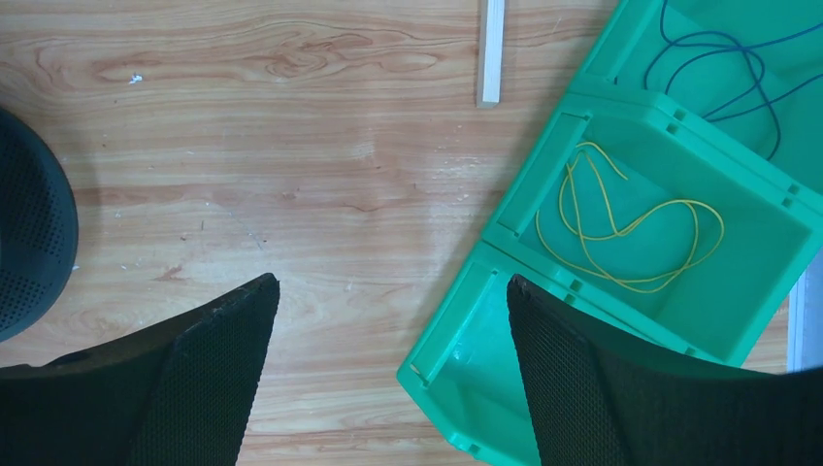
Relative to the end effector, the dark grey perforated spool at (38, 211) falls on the left.
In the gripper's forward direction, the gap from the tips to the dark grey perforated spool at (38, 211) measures 0.12 meters.
